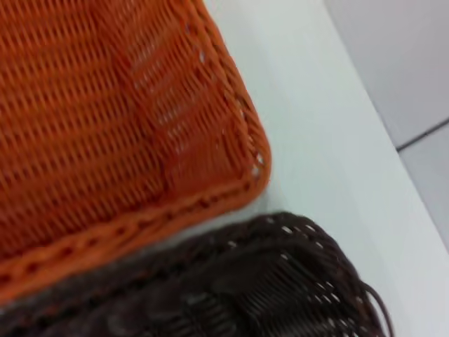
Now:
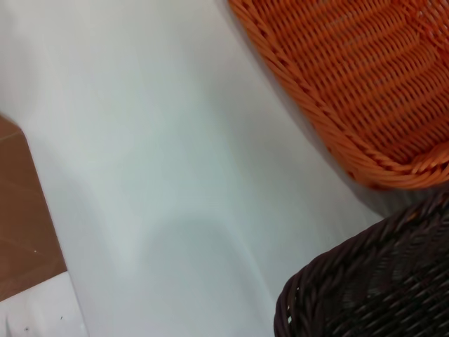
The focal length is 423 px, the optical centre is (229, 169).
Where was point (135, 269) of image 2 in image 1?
out of view
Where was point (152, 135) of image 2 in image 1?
out of view
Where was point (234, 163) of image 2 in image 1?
out of view
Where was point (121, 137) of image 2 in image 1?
out of view
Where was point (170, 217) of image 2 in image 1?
out of view
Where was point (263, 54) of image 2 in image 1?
out of view
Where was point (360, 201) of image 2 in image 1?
out of view
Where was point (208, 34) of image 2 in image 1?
out of view
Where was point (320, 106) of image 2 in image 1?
out of view
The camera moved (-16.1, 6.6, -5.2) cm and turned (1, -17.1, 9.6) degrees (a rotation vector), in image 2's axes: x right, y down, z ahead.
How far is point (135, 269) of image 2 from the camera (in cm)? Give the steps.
Same point in image 1: out of view, so can't triangulate
Depth: about 31.1 cm
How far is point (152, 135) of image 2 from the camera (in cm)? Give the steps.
Same point in image 1: out of view, so can't triangulate
Depth: about 35.3 cm
